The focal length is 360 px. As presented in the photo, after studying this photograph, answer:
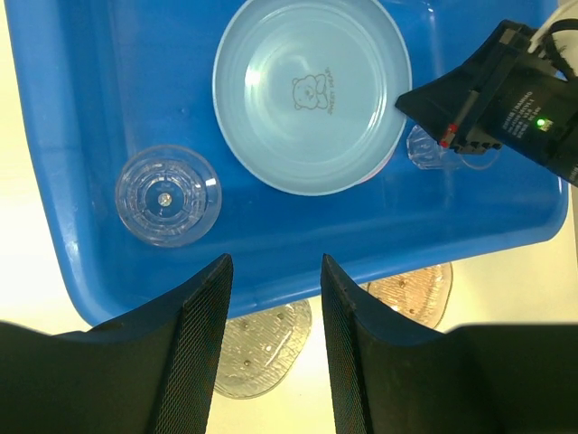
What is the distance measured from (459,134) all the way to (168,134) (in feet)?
0.91

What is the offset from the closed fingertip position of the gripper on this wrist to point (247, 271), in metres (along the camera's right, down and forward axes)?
(-0.031, 0.029, 0.167)

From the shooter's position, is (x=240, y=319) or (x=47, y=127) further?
(x=240, y=319)

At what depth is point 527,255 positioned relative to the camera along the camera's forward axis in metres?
0.60

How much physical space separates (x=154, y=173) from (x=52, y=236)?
152 millimetres

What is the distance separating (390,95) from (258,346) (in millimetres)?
327

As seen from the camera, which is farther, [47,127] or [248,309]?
[248,309]

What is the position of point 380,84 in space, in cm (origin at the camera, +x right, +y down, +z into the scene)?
(10.3, -15.3, 39.7)

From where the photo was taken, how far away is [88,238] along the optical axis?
221 mm

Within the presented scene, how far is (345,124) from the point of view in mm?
396

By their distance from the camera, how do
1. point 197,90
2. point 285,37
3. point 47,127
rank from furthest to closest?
point 197,90
point 285,37
point 47,127

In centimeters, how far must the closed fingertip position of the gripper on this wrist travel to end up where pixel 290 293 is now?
13.3

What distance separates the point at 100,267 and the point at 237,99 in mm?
205

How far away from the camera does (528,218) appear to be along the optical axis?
41.9cm

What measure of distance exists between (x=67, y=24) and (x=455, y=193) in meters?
0.49

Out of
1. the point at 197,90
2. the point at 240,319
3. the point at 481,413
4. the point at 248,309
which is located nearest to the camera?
the point at 481,413

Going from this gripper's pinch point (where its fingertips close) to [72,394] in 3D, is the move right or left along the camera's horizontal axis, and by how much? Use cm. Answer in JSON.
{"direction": "left", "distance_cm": 2.2}

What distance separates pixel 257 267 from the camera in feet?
1.15

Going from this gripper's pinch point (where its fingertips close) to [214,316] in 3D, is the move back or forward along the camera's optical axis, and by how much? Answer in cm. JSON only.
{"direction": "back", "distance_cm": 3.9}

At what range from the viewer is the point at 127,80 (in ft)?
1.16

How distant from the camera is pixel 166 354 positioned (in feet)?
0.23

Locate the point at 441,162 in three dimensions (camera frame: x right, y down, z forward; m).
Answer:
(0.202, -0.077, 0.468)

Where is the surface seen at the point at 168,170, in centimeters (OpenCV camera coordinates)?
(-12.1, -5.0, 35.6)

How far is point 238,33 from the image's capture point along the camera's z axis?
0.33 meters

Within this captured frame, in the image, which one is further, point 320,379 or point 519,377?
point 320,379

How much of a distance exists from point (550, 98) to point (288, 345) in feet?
1.15

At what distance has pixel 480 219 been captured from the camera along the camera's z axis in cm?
47.0
